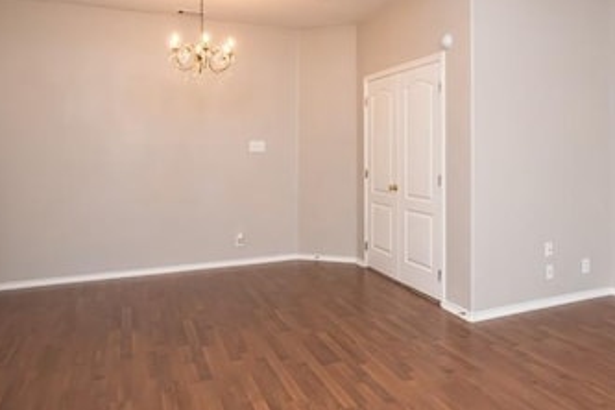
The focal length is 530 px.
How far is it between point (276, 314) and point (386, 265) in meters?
1.53

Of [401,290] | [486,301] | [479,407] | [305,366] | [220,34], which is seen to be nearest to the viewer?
[479,407]

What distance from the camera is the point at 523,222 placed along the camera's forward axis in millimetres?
4232

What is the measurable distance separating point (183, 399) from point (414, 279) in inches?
101

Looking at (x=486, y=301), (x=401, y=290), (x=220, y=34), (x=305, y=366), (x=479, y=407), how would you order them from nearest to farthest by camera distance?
(x=479, y=407) → (x=305, y=366) → (x=486, y=301) → (x=401, y=290) → (x=220, y=34)

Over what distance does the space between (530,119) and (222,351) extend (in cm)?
299

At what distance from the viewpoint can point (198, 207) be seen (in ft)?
20.8

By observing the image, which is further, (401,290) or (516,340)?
(401,290)

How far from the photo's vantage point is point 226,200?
642 centimetres

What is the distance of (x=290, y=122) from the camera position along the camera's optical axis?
6.60 metres

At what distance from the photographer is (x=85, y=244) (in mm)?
6022

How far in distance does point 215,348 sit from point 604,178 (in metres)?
3.62

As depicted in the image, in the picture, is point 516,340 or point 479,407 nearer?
point 479,407

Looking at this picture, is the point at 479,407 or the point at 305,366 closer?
the point at 479,407

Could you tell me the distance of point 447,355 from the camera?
3509 millimetres

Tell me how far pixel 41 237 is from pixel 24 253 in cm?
21

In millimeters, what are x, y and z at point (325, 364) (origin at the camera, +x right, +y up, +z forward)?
(150, -1005, 3507)

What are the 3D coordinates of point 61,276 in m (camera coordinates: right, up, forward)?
(-2.41, -0.68, 5.98)

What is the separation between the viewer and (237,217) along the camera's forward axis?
6471mm

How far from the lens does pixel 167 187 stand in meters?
6.21

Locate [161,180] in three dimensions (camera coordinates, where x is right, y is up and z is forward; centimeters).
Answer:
(-154, 30, 619)

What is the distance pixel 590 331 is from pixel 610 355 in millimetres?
456

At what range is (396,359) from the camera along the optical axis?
3516 millimetres
